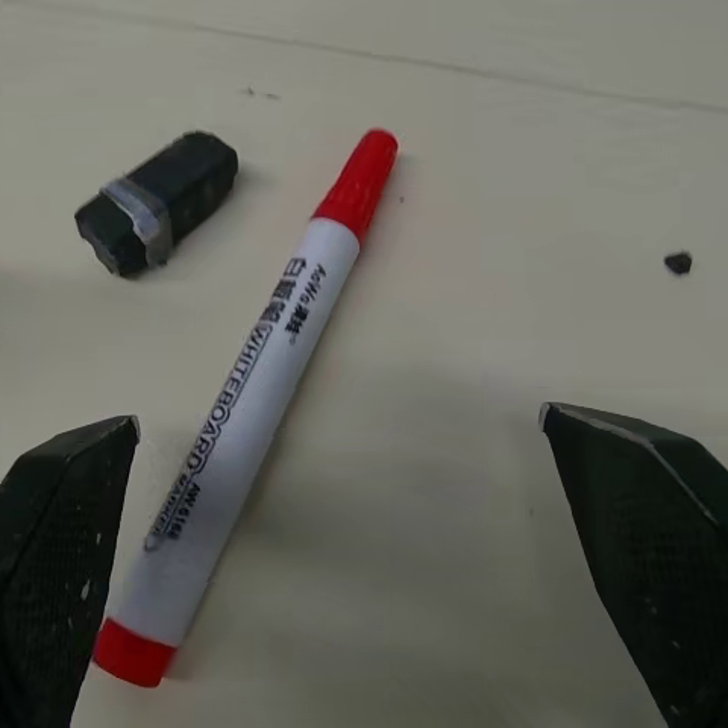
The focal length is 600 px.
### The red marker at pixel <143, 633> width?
0.013 m.

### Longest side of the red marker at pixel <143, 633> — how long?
0.135 m.

